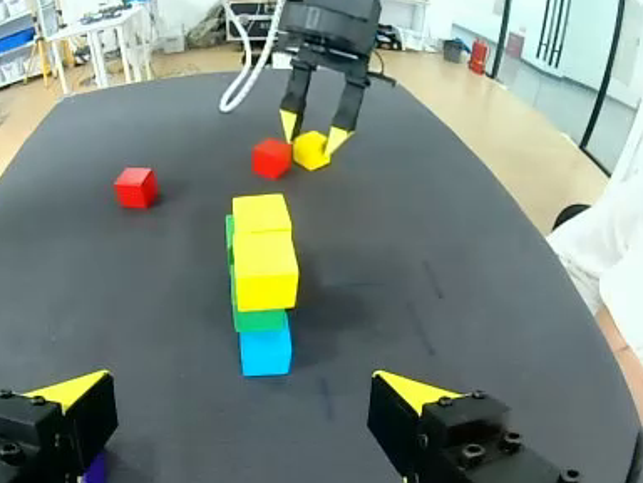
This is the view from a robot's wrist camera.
1. How far is the purple cube @ 92,482 located from the yellow cube @ 315,150 (centimetres)? Roughly is fine.
Measured point to point, the purple cube @ 92,482 and the yellow cube @ 315,150 are 36 cm apart.
2. how far the surface at 457,175 from the surface at 203,133
(Unit: centimetres) Roughly is fine.
Measured point to point, the surface at 457,175 and the surface at 203,133 are 33 cm apart.
3. Ranking the yellow cube @ 315,150 and the purple cube @ 92,482 by distance from the camera, which comes out farther?
Of the yellow cube @ 315,150 and the purple cube @ 92,482, the one sitting further away is the yellow cube.
